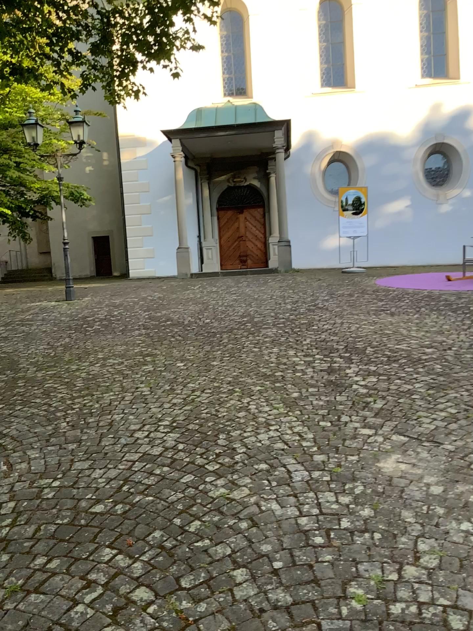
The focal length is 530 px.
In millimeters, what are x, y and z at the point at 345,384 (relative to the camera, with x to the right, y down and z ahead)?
(843, 584, 4062)

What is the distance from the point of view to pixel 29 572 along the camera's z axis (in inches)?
79.6

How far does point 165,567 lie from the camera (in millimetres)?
1984

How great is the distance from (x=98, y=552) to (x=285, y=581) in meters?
0.77

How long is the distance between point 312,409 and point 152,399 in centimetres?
122

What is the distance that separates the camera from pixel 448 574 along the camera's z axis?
1858mm

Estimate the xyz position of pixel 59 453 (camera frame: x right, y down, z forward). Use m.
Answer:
(-1.02, 0.84, 3.06)

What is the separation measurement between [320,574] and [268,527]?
1.17ft

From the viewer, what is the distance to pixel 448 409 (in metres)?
3.42

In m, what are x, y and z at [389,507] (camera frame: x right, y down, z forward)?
(0.67, 0.87, 2.30)

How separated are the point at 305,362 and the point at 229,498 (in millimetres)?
2411

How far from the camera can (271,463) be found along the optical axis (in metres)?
2.79

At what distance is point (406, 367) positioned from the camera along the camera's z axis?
435cm

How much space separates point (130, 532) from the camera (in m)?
2.23

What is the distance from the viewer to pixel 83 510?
2.43 meters

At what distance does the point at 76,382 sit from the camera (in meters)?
4.57

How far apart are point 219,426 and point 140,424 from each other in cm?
53
